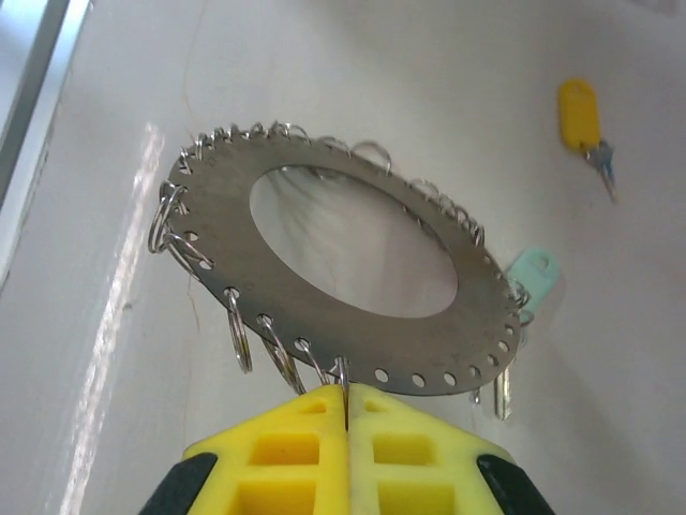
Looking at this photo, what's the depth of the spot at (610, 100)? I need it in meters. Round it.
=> roughly 0.25 meters
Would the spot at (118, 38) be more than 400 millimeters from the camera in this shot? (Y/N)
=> N
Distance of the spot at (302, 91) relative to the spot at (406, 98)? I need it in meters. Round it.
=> roughly 0.06 meters
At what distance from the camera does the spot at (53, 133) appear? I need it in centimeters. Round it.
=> roughly 20 centimeters
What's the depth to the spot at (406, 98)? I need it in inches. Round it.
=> roughly 9 inches
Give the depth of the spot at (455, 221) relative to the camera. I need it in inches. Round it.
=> roughly 8 inches
